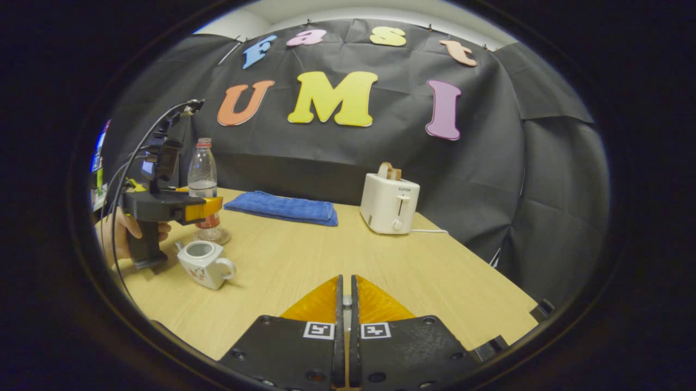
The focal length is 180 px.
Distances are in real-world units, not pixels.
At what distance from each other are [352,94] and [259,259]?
0.681m

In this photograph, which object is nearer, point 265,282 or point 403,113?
point 265,282

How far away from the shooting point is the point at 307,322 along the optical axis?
2.83 inches

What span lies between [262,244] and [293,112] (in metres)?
0.599

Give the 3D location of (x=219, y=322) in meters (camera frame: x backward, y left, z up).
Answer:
(-0.126, 0.142, -0.144)

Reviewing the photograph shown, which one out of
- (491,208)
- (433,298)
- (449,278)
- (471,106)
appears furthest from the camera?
(491,208)

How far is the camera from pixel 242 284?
0.208m

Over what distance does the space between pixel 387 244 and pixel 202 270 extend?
1.247 ft

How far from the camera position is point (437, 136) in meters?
0.534

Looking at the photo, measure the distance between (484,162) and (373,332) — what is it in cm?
76.2

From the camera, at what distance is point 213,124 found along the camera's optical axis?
24.61 inches

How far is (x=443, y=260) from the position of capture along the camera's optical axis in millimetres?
351

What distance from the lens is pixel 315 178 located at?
67.9cm

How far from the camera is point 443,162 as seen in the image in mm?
573

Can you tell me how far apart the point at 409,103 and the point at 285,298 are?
2.401 feet

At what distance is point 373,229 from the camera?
48.0cm

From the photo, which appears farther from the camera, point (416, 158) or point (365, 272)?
point (416, 158)

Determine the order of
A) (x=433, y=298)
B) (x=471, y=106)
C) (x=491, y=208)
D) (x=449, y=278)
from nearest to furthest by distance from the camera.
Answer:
(x=433, y=298) → (x=449, y=278) → (x=471, y=106) → (x=491, y=208)

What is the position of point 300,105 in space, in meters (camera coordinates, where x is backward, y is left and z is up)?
(-0.593, 0.171, 0.489)

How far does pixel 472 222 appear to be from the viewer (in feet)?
1.990

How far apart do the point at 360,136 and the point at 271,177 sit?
0.406 m

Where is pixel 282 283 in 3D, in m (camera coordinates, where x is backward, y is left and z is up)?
(-0.234, 0.089, -0.119)
